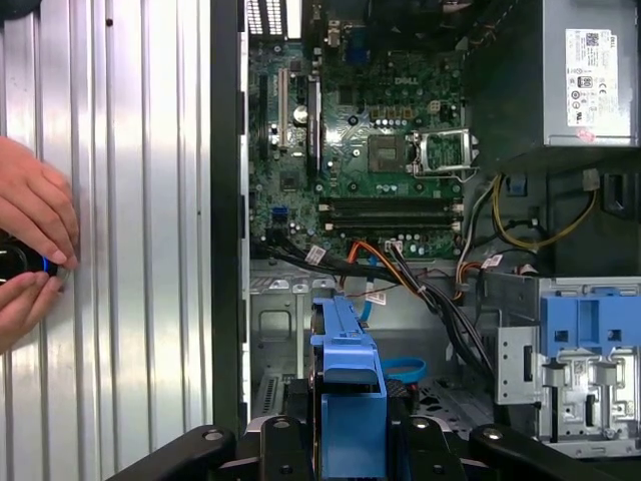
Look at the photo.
Q1. What's the as-the-crow-flies distance from pixel x=528, y=262 to pixel x=160, y=214? [mm] Just the number.
A1. 412

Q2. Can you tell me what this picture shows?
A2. A black gripper holds a blue part over an open desktop computer, while a person's hands rest on a ribbed metal surface to the left.

Q3. How far does the motherboard near x=371, y=131 lie from the point of view of this shot? [mm] Just the number.
A3. 448

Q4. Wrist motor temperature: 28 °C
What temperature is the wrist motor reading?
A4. The wrist motor is reading 28 °C.

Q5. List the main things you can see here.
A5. Open computer case, circuit board, cables, metal power supply box, blue part, black gripper, ribbed metal surface, hands

Q6. Can you measure the ribbed desk near x=141, y=200 to the motherboard near x=371, y=131? [mm] Just the number.
A6. 274

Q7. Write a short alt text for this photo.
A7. Gripper holding a blue part over an open computer

Q8. Could you estimate how far the ribbed desk near x=141, y=200 is from the camera? [mm] Just the number.
A8. 455

